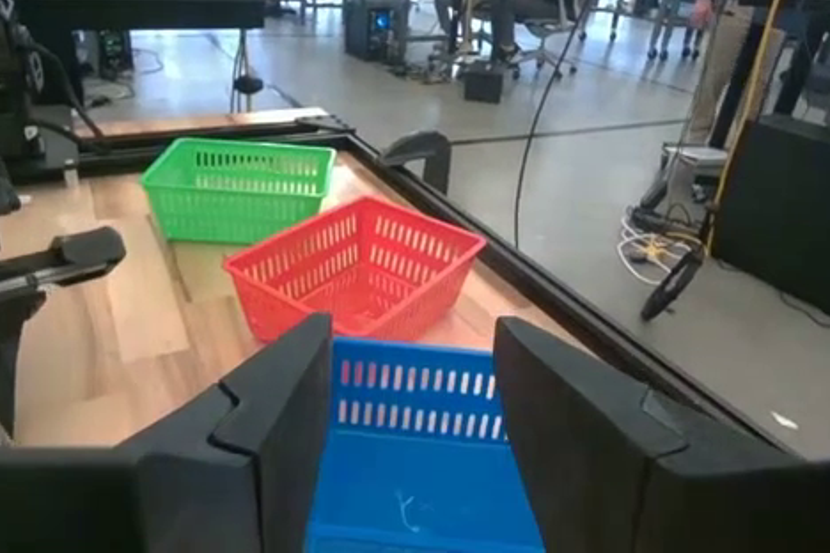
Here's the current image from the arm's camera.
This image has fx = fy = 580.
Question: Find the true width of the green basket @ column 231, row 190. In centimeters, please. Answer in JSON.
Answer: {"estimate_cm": 14.6}

